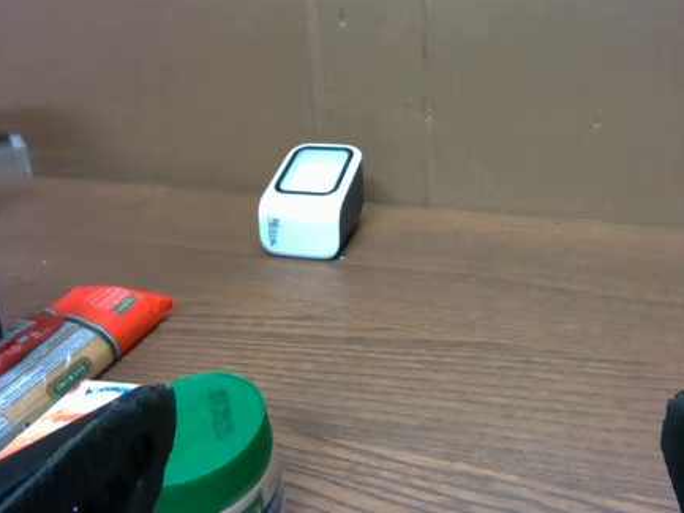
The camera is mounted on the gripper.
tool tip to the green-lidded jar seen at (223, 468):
15 centimeters
